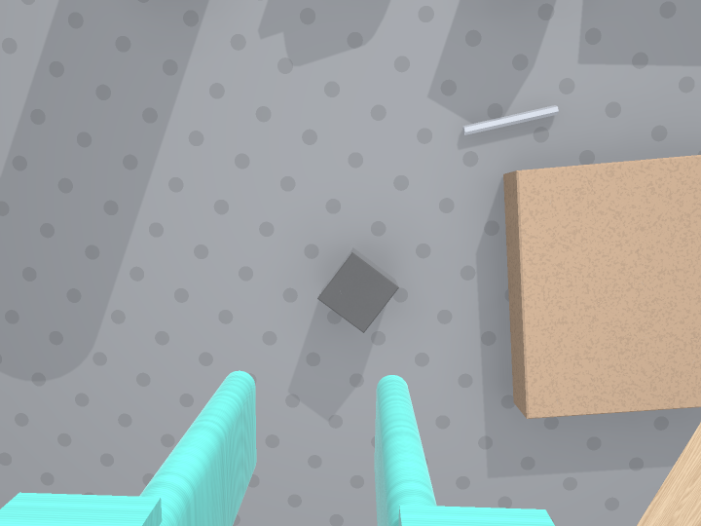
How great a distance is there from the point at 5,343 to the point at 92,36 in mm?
165

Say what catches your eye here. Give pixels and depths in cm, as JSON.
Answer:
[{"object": "box", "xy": [605, 286], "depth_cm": 20.6}, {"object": "block", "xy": [358, 290], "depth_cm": 20.3}]

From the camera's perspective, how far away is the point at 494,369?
0.233 metres

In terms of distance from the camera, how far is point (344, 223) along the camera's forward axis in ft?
0.742

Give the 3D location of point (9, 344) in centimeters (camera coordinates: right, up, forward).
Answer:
(-18.2, -4.3, 23.8)

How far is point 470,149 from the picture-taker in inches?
8.69

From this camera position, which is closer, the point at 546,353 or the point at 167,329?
the point at 546,353

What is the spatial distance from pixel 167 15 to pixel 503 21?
162 millimetres

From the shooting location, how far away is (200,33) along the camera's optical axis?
0.714 feet

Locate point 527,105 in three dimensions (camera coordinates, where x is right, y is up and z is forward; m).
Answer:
(0.086, 0.077, 0.218)

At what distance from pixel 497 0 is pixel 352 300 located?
0.518 ft

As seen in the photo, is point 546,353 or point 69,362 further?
point 69,362

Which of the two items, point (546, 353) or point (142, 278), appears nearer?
point (546, 353)

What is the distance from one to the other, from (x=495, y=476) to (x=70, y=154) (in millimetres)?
277

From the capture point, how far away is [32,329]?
0.777 feet

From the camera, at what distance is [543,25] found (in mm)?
213

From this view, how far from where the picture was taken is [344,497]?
0.243 meters

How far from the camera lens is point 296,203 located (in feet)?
0.741
